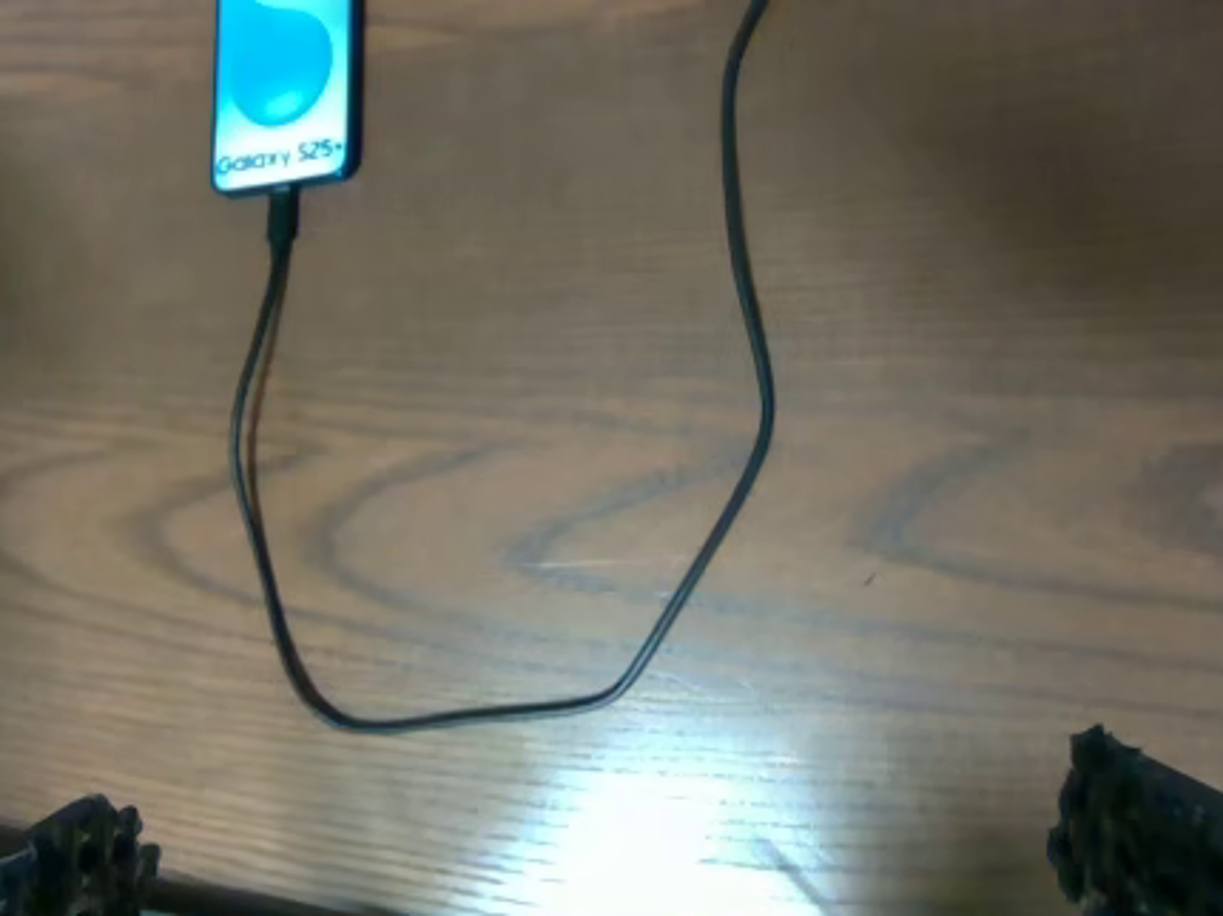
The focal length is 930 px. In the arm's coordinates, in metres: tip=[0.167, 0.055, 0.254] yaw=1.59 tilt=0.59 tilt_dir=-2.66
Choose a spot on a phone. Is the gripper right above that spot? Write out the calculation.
Phone: pixel (294, 98)
Where the gripper would land: (767, 665)
Error right in the image ≈ -0.202 m
Error up in the image ≈ 0.247 m
Image right, in the arm's axes = (cos(yaw), sin(yaw)) = (cos(1.59), sin(1.59)) = (-0.019, 1.000)
Image up, in the arm's axes = (-sin(yaw), cos(yaw)) = (-1.000, -0.019)
Move = error right * image right + error up * image up = -0.202 * (-0.019, 1.000) + 0.247 * (-1.000, -0.019) = (-0.243, -0.207) m
Goal = tip + move = (0.167, 0.055) + (-0.243, -0.207) = (-0.076, -0.152) m
Distance to move = sqrt((-0.243)^2 + (-0.207)^2) = 0.319 m
Lined up (within 0.02 m)? 0.319 >= 0.02, so no
